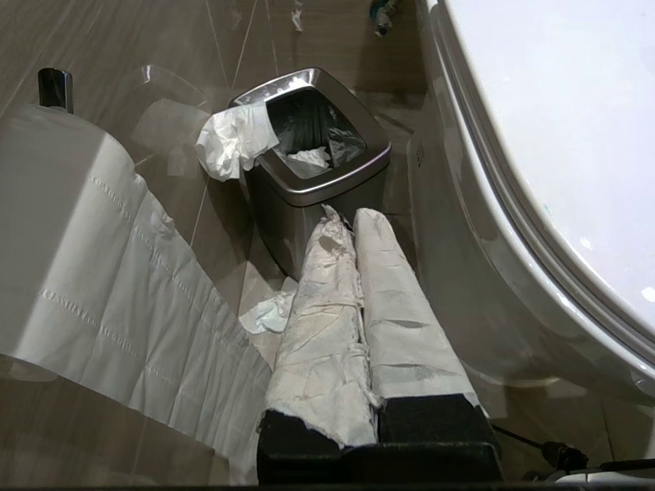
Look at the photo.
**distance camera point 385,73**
105.1cm.

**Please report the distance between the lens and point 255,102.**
Roughly 64.4cm.

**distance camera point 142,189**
I'd say 21.6cm.

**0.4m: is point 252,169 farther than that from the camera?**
yes

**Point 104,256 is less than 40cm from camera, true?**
yes

